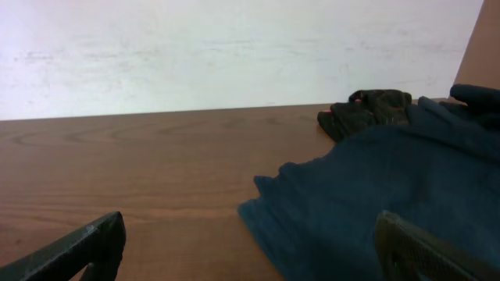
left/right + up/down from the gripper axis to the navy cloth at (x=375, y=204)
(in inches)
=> Right: 6.0 inches and down: 5.0 inches.
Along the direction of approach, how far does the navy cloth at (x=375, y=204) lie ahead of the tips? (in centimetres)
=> Approx. 17.5 centimetres.
